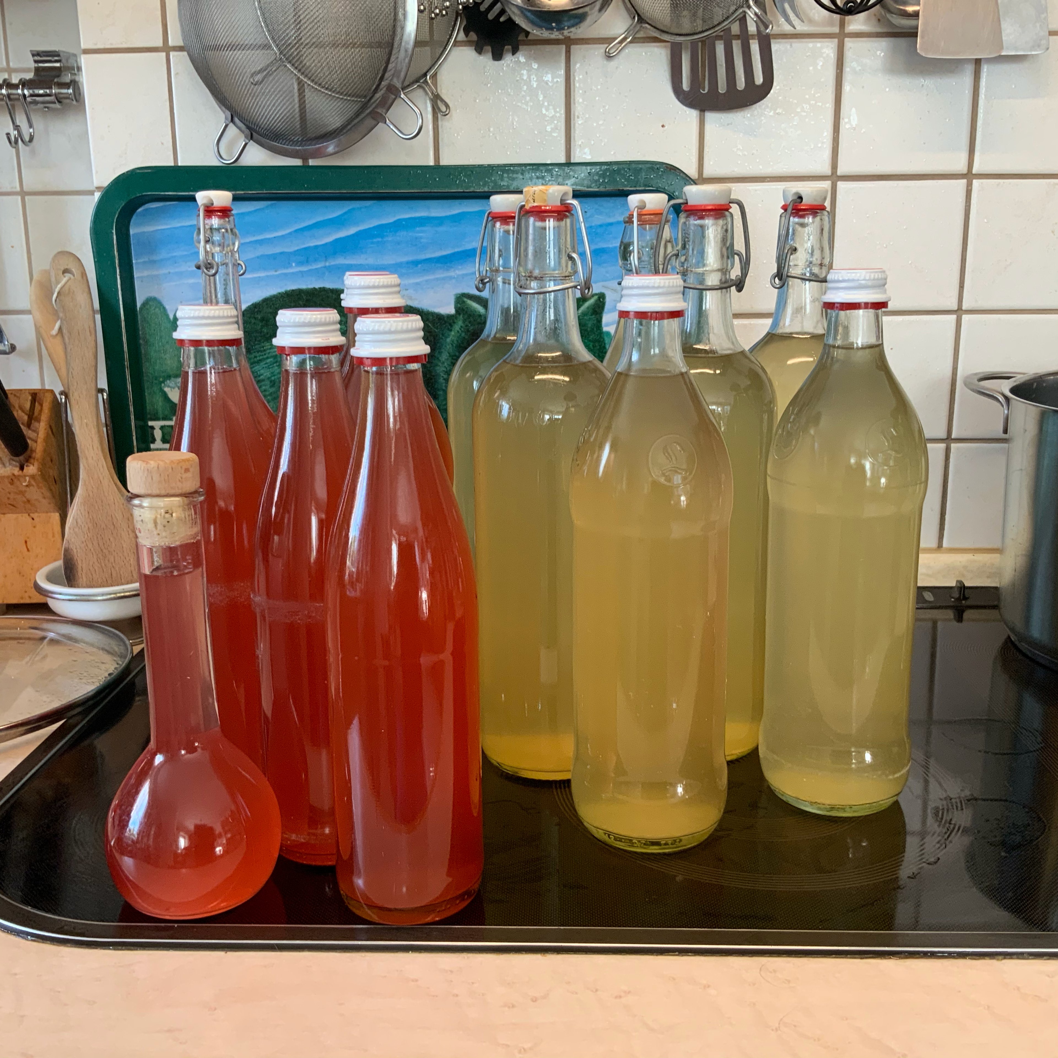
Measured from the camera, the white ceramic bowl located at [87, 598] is 1033mm away.
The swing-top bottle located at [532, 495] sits 818mm from the camera.
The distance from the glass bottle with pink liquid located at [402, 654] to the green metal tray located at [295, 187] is 465mm.
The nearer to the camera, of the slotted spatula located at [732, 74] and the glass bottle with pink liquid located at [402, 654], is the glass bottle with pink liquid.
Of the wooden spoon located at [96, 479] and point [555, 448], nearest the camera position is point [555, 448].
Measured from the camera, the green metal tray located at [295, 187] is 1070mm away.
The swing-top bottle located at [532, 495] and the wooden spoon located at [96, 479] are 384mm apart.
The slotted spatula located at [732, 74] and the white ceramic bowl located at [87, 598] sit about 570mm from each other.
